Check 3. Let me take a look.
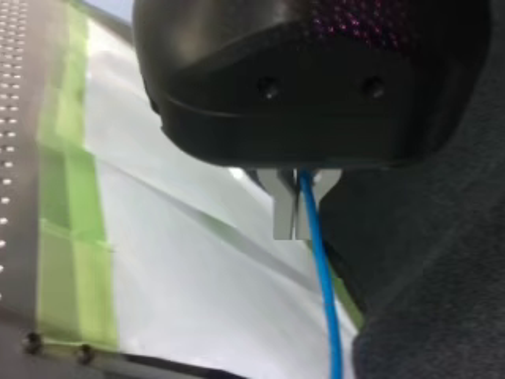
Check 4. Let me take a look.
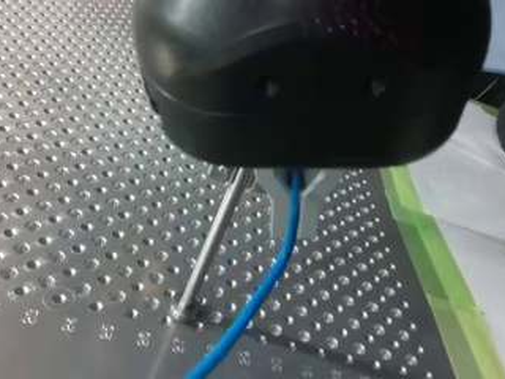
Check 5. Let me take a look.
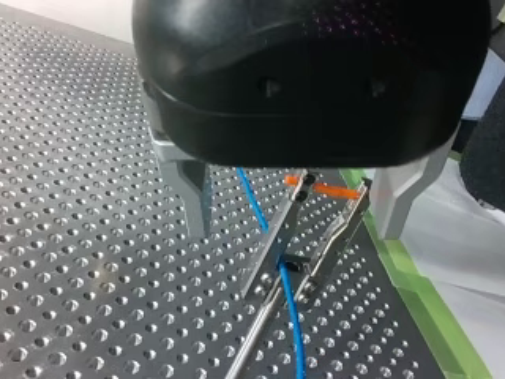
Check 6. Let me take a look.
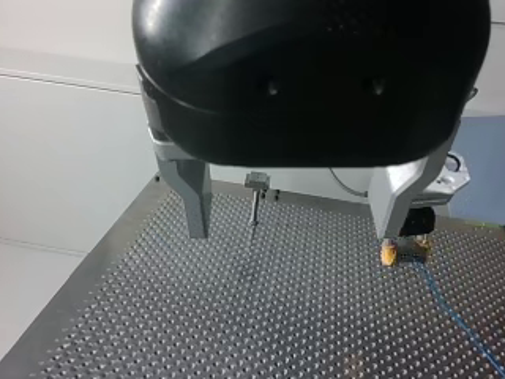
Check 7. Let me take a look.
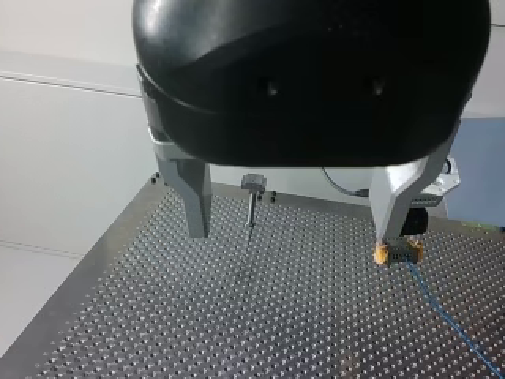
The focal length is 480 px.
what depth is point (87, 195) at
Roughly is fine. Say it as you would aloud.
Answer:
One hundred seventy-three centimetres.
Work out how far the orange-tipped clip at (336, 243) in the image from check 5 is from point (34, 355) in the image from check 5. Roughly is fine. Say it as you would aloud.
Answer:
Eighteen centimetres.
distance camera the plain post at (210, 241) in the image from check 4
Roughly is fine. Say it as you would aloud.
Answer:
Twenty-five centimetres.
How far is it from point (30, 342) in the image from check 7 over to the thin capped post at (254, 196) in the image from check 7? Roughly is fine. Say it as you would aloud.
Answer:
Forty-five centimetres.
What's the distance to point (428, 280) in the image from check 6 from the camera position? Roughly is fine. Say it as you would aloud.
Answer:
Eighty-four centimetres.
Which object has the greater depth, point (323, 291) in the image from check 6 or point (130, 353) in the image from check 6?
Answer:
Point (323, 291) in the image from check 6.
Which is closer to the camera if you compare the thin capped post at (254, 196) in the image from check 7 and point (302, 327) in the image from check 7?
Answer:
Point (302, 327) in the image from check 7.
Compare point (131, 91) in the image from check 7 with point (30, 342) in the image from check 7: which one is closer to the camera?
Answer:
Point (30, 342) in the image from check 7.
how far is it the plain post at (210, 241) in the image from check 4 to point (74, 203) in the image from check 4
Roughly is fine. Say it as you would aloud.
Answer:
Thirteen centimetres.
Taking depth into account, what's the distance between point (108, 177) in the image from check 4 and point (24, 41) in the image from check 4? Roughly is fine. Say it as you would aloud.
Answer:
Twenty-one centimetres.
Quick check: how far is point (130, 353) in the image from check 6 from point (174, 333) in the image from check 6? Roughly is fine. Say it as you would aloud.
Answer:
Seven centimetres.
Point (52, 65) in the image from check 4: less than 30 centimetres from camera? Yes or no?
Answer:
No.
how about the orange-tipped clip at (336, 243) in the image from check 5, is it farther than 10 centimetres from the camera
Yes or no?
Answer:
Yes.
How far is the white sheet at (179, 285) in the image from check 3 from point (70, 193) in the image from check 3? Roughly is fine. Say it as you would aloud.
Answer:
Eleven centimetres.
